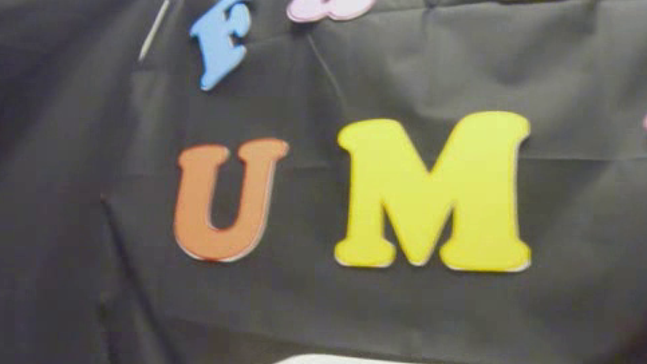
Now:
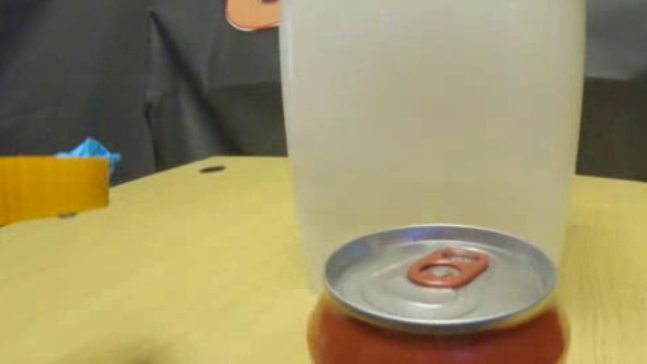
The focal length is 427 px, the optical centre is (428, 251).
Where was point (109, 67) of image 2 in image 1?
[62, 258]
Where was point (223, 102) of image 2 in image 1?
[173, 332]
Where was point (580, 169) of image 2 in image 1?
out of view
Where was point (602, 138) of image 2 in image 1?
out of view
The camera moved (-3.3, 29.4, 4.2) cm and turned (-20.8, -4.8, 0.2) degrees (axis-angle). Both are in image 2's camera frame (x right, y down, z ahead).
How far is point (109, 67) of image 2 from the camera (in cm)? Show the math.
Same point in image 1: (62, 258)
Lens distortion: too large to triangulate
Depth ≈ 83.9 cm
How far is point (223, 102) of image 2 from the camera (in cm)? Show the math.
Same point in image 1: (173, 332)
Lens distortion: too large to triangulate
Depth ≈ 94.9 cm
